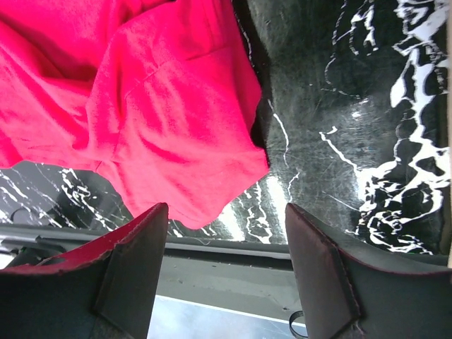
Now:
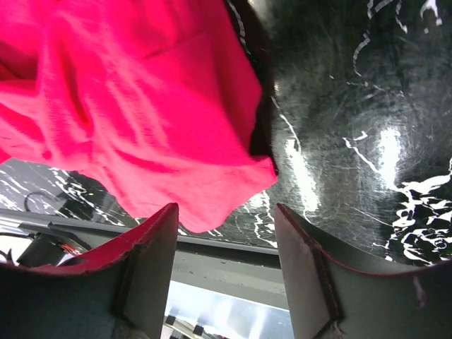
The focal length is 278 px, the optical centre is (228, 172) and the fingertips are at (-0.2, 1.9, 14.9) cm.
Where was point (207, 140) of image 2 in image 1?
[221, 127]
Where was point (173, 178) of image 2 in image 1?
[183, 168]
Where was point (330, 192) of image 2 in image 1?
[311, 181]
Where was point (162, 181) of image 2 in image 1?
[174, 171]
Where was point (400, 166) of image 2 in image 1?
[361, 155]
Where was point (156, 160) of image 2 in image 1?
[172, 151]
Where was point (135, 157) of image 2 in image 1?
[157, 147]
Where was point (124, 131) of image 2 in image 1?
[153, 122]
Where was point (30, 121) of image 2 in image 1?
[68, 115]
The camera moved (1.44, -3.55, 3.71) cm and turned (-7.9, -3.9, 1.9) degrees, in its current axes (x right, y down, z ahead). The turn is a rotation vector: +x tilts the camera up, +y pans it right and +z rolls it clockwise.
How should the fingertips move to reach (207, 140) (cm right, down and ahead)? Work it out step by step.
Same point in image 1: (221, 127)
Lens distortion: small
Corrected for the turn = (221, 127) rotated by (7.9, 3.9, -1.9) degrees = (238, 86)
Parallax in y = 86 - 140 = -54 px
Pixels from centre = 86 - 172 = -86 px
Depth = (focal length × move down - pixels from centre × move ahead) / parallax = (278 × (-3.55) - (-86) × 3.71) / (-54) = (-986.9 - (-319.06)) / (-54) = -667.84 / (-54) = 12.4 cm
Right of the camera = (x - centre x) × depth / focal length = (207 - 228) × 12.4 / 278 = -0.9 cm
Down from the camera = (y - centre y) × depth / focal length = (140 - 172) × 12.4 / 278 = -1.4 cm
From the fingertips = (right, down, depth) - fingertips = (-0.9, -1.4, 12.4) - (-0.2, 1.9, 14.9) = (-0.7, -3.3, -2.5) cm
Is that point where the fingertips would close? no
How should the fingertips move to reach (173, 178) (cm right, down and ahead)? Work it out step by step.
Same point in image 1: (183, 168)
Lens distortion: small
Corrected for the turn = (183, 168) rotated by (7.9, 3.9, -1.9) degrees = (201, 131)
Parallax in y = 131 - 178 = -47 px
Pixels from centre = 131 - 172 = -41 px
Depth = (focal length × move down - pixels from centre × move ahead) / parallax = (278 × (-3.55) - (-41) × 3.71) / (-47) = (-986.9 - (-152.11)) / (-47) = -834.79 / (-47) = 17.8 cm
Right of the camera = (x - centre x) × depth / focal length = (173 - 228) × 17.8 / 278 = -3.5 cm
Down from the camera = (y - centre y) × depth / focal length = (178 - 172) × 17.8 / 278 = 0.4 cm
From the fingertips = (right, down, depth) - fingertips = (-3.5, 0.4, 17.8) - (-0.2, 1.9, 14.9) = (-3.3, -1.5, 2.9) cm
Is that point where the fingertips would close? no
